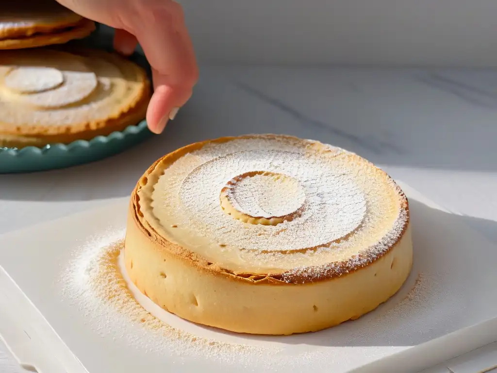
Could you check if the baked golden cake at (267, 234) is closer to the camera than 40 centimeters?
no
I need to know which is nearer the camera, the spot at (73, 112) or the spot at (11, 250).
the spot at (11, 250)
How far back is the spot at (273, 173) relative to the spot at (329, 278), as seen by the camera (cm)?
9.5 centimeters
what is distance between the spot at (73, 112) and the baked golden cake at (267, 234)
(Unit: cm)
25.6 centimeters
